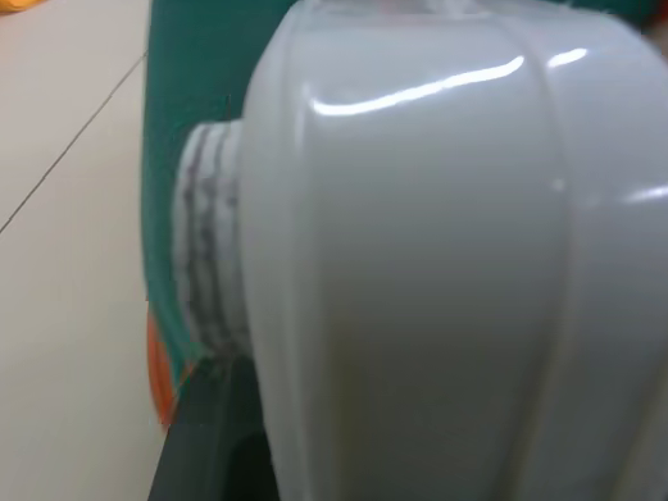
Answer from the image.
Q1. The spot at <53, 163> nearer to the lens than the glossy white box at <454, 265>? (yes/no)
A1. no

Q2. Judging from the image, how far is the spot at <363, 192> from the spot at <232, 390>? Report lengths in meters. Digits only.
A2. 0.028

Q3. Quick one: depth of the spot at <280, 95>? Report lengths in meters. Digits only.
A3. 0.056

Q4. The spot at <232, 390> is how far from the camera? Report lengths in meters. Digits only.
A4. 0.059

